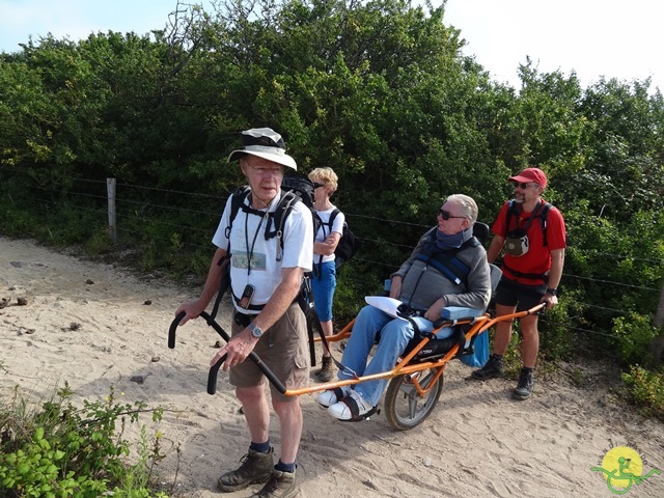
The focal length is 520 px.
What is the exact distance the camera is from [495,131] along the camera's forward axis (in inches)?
278

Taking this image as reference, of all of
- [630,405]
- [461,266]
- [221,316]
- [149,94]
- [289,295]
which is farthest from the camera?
[149,94]

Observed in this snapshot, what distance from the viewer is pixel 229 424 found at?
4016mm

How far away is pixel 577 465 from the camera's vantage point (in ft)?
12.5

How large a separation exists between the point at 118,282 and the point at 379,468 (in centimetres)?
514

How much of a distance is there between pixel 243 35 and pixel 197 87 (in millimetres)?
1225

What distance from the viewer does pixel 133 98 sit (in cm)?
991

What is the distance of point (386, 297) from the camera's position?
12.7ft

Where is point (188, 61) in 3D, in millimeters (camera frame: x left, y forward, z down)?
(2678, 9734, -3491)

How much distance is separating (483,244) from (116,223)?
6.42m

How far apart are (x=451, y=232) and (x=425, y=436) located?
1.58 m

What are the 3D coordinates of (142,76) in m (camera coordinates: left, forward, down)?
(3.58, 9.88, -3.27)

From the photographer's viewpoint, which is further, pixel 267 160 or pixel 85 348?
pixel 85 348

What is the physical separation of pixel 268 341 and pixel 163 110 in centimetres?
807

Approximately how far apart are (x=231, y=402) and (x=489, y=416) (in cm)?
216

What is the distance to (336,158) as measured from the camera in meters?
7.42

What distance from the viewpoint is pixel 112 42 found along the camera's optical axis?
47.5ft

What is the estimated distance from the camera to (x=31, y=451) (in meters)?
2.65

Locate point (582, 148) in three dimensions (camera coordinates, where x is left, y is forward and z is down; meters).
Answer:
(-3.63, 7.57, -1.45)

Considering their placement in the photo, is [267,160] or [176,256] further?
[176,256]

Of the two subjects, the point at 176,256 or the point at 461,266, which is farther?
the point at 176,256

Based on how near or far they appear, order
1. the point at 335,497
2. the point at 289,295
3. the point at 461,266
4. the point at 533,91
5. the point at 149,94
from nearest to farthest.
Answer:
1. the point at 289,295
2. the point at 335,497
3. the point at 461,266
4. the point at 533,91
5. the point at 149,94

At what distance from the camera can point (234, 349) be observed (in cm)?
247
